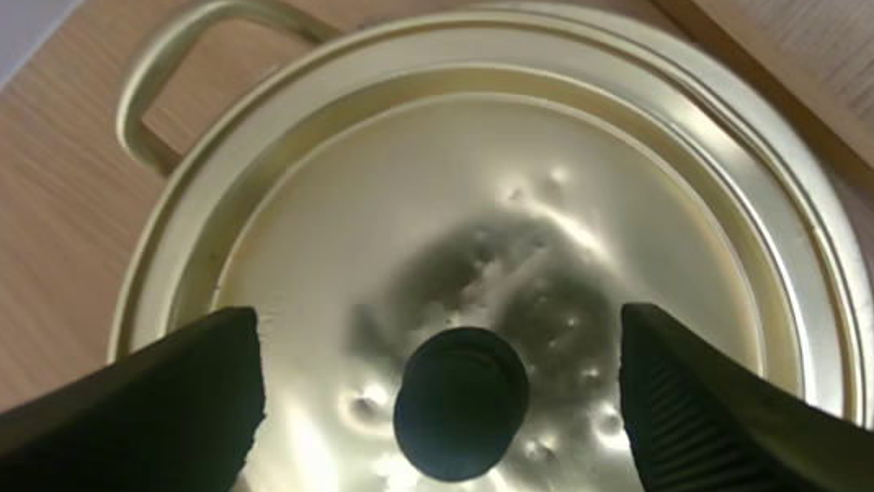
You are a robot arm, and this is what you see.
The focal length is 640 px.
Query: Find the true width of the black knob.
[a] 14 mm
[b] 25 mm
Result: [b] 25 mm
Query: what is distance of the black knob to the camera
[a] 20 mm
[b] 36 mm
[c] 66 mm
[d] 119 mm
Result: [d] 119 mm
